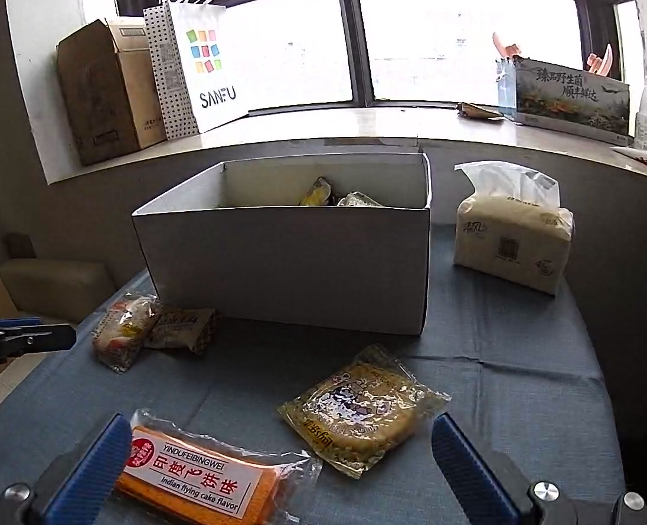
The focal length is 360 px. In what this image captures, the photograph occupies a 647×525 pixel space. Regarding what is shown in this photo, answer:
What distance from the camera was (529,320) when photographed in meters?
0.323

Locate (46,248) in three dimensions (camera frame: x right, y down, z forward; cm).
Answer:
(-86.1, -7.6, 90.5)

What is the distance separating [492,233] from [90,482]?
40.6 centimetres

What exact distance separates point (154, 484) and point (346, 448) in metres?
0.129

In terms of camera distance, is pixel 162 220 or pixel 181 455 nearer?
pixel 181 455

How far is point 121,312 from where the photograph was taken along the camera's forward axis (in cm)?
34.6

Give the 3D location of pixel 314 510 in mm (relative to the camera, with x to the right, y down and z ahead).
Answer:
(-2, 148, 182)

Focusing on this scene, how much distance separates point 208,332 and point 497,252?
32.3 centimetres

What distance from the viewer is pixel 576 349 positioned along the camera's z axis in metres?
0.278

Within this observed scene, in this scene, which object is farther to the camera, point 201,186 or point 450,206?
point 450,206

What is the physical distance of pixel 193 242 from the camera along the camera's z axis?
0.331m

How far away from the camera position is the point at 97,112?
2.543 ft

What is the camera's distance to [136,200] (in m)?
0.704

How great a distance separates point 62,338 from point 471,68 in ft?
3.669

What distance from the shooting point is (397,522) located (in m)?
0.170

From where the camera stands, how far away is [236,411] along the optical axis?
256 mm

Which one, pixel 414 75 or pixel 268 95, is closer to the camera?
pixel 414 75
